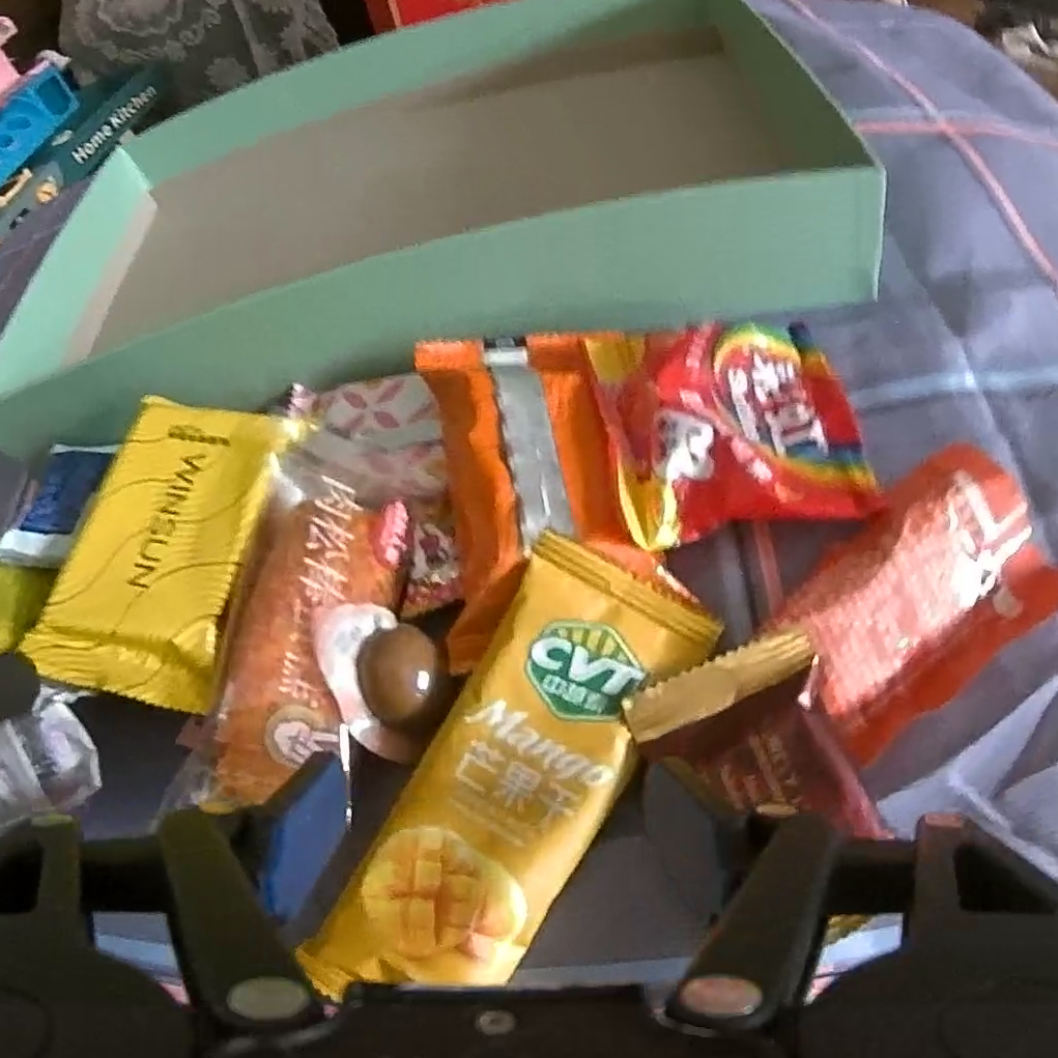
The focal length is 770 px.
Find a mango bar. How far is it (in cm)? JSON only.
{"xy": [516, 783], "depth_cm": 18.1}
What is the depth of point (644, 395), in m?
0.218
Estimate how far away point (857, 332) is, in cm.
23.4
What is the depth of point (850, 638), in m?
0.177
